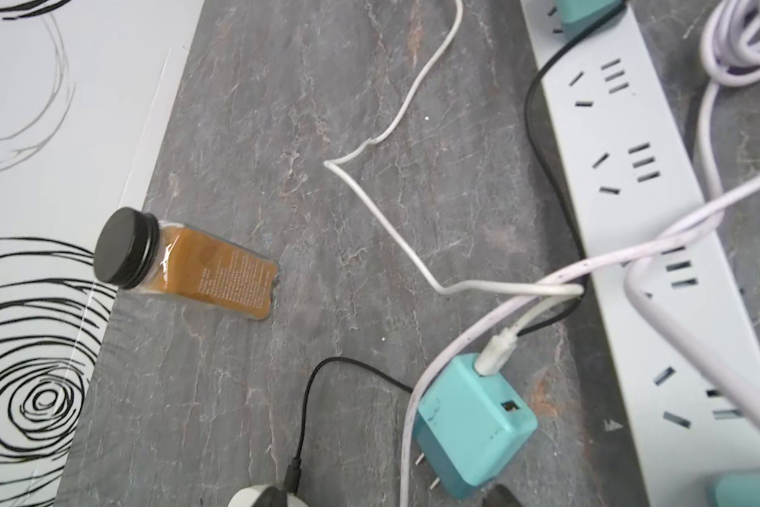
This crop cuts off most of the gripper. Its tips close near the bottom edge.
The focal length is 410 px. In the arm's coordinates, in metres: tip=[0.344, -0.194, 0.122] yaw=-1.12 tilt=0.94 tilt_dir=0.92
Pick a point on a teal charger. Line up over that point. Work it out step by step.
Teal charger: at (474, 419)
Spot straight below the gripper: (498, 457)
Error right in the picture ≈ -0.009 m
Error up in the picture ≈ 0.013 m
Picture right, in the arm's axes = (cos(yaw), sin(yaw)) = (cos(-1.12), sin(-1.12)) = (0.436, -0.900)
Picture up, in the arm's axes = (-sin(yaw), cos(yaw)) = (0.900, 0.436)
Move = error right × picture right + error up × picture up = -0.009 × (0.436, -0.900) + 0.013 × (0.900, 0.436) = (0.008, 0.014) m
New position = tip + move = (0.344, -0.194) + (0.008, 0.014) = (0.352, -0.180) m
Length of the move = √(0.008² + 0.014²) = 0.016 m
Lined up to begin with (within 0.02 m)? 0.016 < 0.02, so yes
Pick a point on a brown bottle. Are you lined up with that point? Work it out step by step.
Brown bottle: at (152, 256)
Spot straight below the gripper: (498, 457)
Error right in the picture ≈ -0.164 m
Error up in the picture ≈ 0.094 m
Picture right, in the arm's axes = (cos(yaw), sin(yaw)) = (cos(-1.12), sin(-1.12)) = (0.436, -0.900)
Picture up, in the arm's axes = (-sin(yaw), cos(yaw)) = (0.900, 0.436)
Move = error right × picture right + error up × picture up = -0.164 × (0.436, -0.900) + 0.094 × (0.900, 0.436) = (0.013, 0.189) m
New position = tip + move = (0.344, -0.194) + (0.013, 0.189) = (0.357, -0.005) m
Length of the move = √(0.013² + 0.189²) = 0.189 m
Lined up (within 0.02 m)? 0.189 ≥ 0.02, so no
